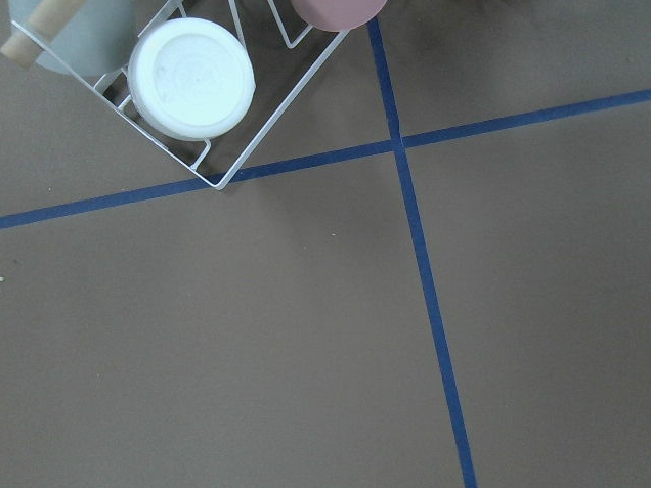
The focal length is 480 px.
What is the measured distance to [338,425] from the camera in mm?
383

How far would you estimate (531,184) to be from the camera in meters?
0.39

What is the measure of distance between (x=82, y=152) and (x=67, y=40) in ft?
0.46

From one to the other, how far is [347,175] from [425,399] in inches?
7.61

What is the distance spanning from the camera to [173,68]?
0.757ft

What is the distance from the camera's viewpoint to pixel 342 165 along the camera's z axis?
396 millimetres

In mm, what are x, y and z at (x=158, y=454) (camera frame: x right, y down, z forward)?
(-135, 170, 383)

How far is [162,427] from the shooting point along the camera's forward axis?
384mm

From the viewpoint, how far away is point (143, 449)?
0.38 metres

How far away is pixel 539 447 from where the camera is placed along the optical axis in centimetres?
38.1

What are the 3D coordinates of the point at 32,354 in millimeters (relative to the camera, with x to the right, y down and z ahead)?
(-240, 90, 388)

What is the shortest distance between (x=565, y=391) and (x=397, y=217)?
19.5 cm

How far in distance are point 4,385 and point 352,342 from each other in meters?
0.29

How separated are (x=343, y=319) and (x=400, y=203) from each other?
0.351 ft

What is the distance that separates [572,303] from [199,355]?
1.009ft

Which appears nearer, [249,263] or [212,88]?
[212,88]

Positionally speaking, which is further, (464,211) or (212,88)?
(464,211)

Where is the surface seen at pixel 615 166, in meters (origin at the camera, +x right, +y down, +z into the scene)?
(0.241, -0.065, 0.394)

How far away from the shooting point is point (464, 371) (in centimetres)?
38.5

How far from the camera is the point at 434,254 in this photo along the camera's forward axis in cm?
39.1
